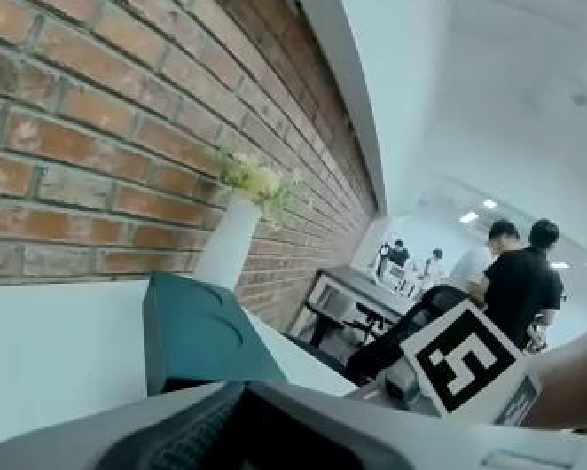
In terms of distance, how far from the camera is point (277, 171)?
2.620 ft

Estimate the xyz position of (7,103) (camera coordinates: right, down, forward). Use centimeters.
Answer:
(-31.6, -16.3, 18.5)

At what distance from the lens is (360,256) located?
9.788 ft

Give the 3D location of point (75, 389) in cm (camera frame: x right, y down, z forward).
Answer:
(-22.0, 16.1, 19.2)

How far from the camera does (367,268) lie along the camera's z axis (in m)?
2.943

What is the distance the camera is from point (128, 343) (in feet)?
1.006

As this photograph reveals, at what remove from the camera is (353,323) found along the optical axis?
3300 millimetres

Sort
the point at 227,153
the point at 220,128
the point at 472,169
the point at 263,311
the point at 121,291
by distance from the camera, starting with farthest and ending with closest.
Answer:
the point at 472,169 > the point at 263,311 > the point at 227,153 > the point at 220,128 > the point at 121,291

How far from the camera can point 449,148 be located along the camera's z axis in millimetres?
2722

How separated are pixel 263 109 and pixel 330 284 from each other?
4.508ft

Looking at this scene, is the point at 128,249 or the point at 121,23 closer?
the point at 121,23

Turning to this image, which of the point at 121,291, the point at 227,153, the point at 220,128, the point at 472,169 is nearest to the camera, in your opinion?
the point at 121,291

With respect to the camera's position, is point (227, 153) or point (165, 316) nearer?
point (165, 316)

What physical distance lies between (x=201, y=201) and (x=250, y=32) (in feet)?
1.220

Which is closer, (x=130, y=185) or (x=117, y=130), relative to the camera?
(x=117, y=130)

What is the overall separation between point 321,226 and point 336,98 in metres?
0.672

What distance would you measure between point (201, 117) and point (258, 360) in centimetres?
43.3

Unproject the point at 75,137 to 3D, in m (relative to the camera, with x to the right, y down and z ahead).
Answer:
(-0.288, -0.141, 0.279)

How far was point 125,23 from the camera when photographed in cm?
26.9

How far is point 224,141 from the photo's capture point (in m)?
0.549

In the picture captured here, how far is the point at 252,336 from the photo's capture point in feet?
1.210

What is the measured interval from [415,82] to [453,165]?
1.735m

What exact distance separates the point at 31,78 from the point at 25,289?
0.293 meters
